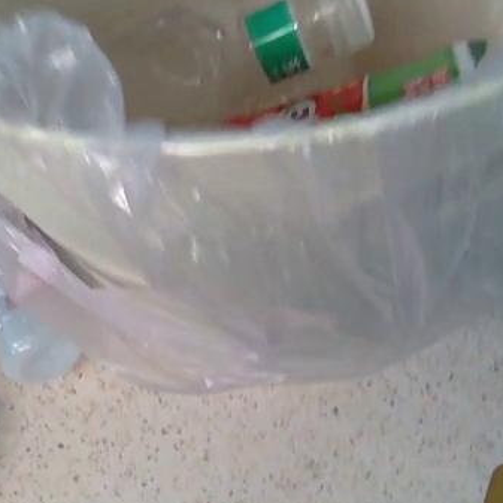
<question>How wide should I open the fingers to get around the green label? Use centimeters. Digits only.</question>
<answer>2.0</answer>
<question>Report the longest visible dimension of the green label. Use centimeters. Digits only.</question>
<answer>3.1</answer>
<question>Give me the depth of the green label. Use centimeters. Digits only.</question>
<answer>25.3</answer>
